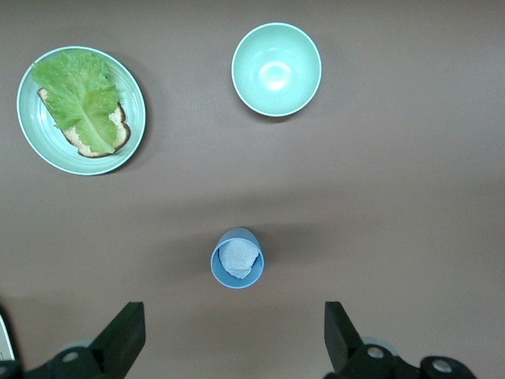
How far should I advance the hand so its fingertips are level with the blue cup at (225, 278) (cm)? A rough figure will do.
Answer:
31 centimeters ahead.
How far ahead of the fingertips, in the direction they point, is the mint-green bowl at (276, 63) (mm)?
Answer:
Roughly 347 millimeters ahead of the tips.
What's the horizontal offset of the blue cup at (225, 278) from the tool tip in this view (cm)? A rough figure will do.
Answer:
4 centimeters left, approximately.
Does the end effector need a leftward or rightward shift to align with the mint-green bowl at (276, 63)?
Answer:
I'm going with right.
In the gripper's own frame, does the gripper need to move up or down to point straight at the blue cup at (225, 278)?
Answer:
It's down in the gripper's frame.
